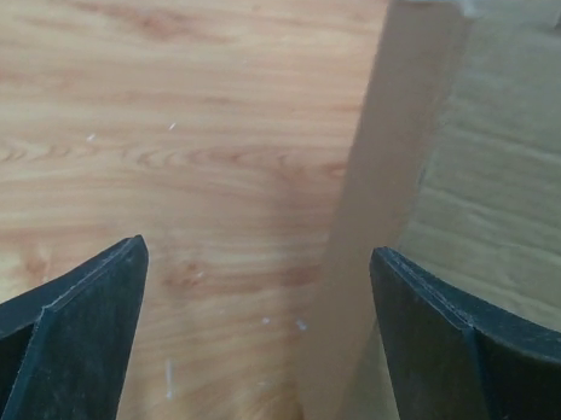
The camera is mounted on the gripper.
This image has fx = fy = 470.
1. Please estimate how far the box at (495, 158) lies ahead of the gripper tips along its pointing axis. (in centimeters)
roughly 2.7 centimeters
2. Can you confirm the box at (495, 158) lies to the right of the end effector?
yes
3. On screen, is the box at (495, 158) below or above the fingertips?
above
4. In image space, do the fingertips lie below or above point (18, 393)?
above
